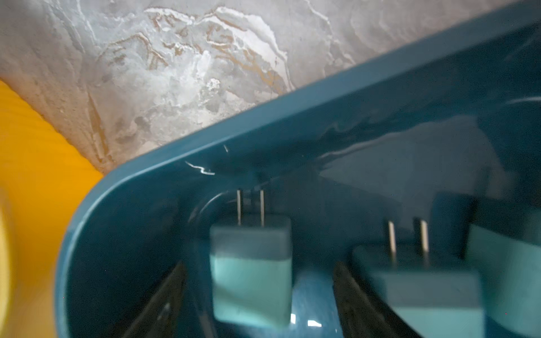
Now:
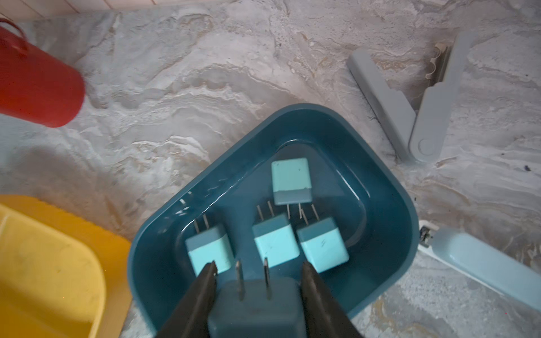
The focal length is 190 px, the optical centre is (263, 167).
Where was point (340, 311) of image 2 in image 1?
on the gripper
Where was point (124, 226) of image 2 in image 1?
[110, 159]
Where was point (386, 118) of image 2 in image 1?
out of view
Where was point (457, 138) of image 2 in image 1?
out of view
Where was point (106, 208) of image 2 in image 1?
[88, 118]
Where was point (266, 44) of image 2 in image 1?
out of view
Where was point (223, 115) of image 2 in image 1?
out of view
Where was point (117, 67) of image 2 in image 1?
out of view
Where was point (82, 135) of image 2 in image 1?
out of view
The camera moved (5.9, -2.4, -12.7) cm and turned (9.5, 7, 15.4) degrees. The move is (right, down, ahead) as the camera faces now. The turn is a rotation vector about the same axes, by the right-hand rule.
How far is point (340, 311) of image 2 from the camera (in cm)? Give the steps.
In image 1: it moves with the camera, so can't triangulate
Depth by eye ≈ 6.5 cm
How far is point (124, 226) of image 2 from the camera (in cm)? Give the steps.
In image 1: (110, 159)
Lens distortion: small
Corrected for the turn = (110, 159) rotated by (-9.5, -7, -15.4) degrees = (71, 242)
Disparity in x = 71 - 124 = -53 px
Pixels from centre = 71 - 263 = -192 px
Depth = (focal length * move right - pixels from centre * move ahead) / disparity = (190 * 5.9 - (-192) * (-12.7)) / (-53) = (1121 - 2438.4) / (-53) = -1317.4 / (-53) = 24.9 cm
